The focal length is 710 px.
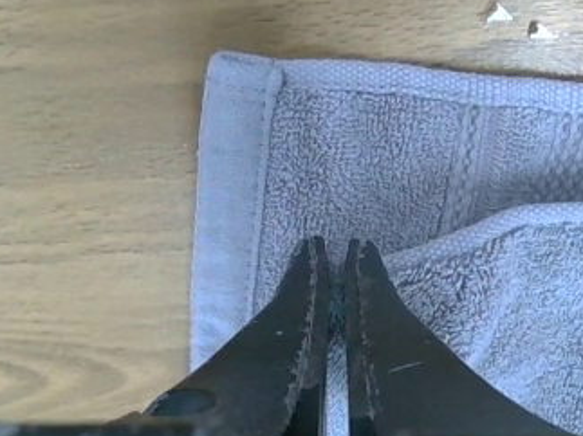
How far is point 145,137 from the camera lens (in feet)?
0.569

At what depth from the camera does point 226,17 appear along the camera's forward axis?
0.162 metres

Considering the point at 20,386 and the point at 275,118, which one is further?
the point at 20,386

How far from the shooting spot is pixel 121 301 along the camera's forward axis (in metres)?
0.192

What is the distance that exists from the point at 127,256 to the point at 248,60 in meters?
0.061

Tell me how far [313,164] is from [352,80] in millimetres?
22

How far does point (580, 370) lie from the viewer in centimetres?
18.7

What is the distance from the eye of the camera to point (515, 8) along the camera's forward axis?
15.8cm

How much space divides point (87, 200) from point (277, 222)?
48 mm

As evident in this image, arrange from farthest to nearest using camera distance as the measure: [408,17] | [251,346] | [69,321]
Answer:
[69,321] > [408,17] > [251,346]

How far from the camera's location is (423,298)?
0.180 m

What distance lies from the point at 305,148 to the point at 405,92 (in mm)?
27

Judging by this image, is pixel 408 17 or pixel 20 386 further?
pixel 20 386

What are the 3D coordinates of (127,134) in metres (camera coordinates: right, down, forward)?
(-0.039, -0.021, 0.174)

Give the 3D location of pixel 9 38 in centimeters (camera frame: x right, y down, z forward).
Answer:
(-6.4, -4.1, 16.7)

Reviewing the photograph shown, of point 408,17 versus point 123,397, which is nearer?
point 408,17

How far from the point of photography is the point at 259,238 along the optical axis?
18.0 centimetres

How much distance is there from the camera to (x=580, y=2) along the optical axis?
15.6 cm

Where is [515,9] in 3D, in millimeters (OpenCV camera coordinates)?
(51, -47, 158)

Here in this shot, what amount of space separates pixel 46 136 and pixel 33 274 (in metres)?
0.039

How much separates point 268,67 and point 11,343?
0.350 feet

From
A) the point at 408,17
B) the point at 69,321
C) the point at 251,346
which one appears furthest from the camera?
the point at 69,321

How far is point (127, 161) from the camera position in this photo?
0.578ft
